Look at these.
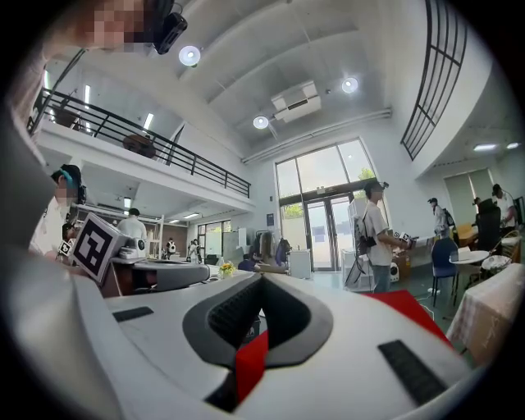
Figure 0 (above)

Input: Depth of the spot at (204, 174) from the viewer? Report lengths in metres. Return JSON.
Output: {"estimate_m": 3.53}
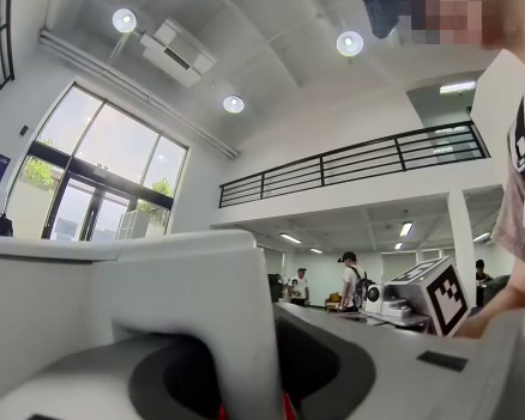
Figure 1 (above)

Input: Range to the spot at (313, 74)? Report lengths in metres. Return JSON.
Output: {"estimate_m": 4.30}
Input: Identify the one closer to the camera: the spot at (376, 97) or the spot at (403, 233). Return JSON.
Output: {"estimate": "spot at (376, 97)"}
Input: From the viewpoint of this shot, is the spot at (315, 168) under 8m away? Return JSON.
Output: {"estimate": true}
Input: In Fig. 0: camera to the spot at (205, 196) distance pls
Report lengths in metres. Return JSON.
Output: {"estimate_m": 3.26}
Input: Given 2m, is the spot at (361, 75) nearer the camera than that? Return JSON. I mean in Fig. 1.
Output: {"estimate": false}
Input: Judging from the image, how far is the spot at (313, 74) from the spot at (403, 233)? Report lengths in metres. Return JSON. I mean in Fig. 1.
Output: {"estimate_m": 4.85}
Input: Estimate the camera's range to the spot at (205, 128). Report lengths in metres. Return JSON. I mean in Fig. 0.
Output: {"estimate_m": 3.65}
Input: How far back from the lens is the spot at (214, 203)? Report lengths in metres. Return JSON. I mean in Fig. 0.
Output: {"estimate_m": 3.59}
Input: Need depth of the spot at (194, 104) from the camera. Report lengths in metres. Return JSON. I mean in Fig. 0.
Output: {"estimate_m": 3.26}
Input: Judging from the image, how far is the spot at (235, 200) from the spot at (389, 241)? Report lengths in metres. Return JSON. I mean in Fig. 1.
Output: {"estimate_m": 4.91}
